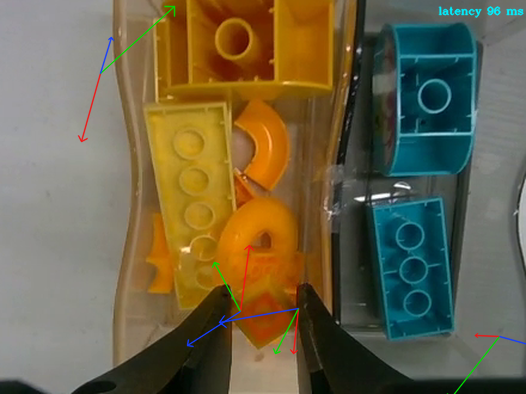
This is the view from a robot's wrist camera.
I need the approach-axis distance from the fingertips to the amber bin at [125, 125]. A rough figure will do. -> 3 inches
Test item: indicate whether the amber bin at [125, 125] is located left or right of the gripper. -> left
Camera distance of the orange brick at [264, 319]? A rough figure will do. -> 6 inches
